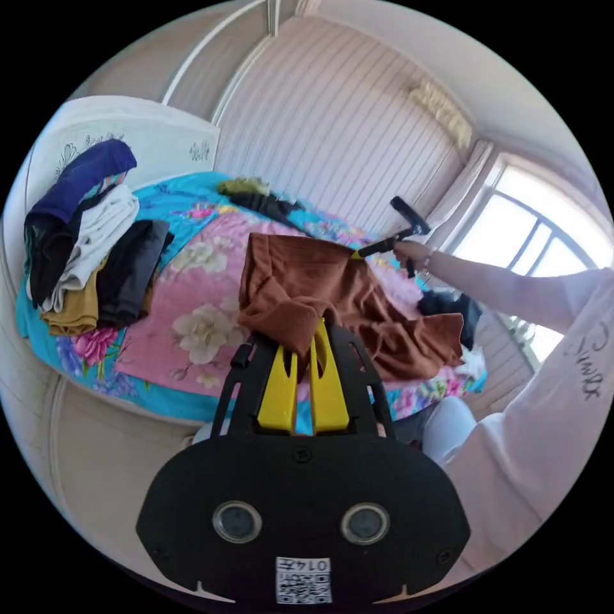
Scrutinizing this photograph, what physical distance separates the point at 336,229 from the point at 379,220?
3.974ft

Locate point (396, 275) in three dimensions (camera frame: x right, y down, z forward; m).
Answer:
(0.759, -0.324, 1.483)

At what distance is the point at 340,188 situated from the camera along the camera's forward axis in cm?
204.8

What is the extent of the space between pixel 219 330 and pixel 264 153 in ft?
7.570

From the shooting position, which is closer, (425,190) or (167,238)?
(167,238)

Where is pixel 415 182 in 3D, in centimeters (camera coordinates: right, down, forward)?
(152.6, -189.4, 196.0)

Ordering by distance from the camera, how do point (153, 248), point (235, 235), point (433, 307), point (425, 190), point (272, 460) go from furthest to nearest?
point (425, 190)
point (433, 307)
point (235, 235)
point (153, 248)
point (272, 460)

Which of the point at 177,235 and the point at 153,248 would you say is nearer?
the point at 153,248

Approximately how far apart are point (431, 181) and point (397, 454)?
10.760ft

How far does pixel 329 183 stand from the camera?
1.989 metres

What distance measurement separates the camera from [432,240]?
234.9 centimetres

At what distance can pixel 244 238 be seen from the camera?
0.715 meters

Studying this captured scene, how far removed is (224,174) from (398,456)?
2.587 m

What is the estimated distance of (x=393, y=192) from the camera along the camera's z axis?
207.5 cm

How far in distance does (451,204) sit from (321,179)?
75.06 inches

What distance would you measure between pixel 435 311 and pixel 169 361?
127.5cm

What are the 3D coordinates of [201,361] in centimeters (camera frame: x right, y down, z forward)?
(-21.5, 9.6, 30.8)

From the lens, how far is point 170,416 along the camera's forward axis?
0.258 metres

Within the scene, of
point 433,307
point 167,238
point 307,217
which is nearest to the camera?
point 167,238

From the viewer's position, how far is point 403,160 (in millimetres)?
1741

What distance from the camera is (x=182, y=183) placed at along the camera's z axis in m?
0.915

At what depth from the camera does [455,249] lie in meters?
2.176
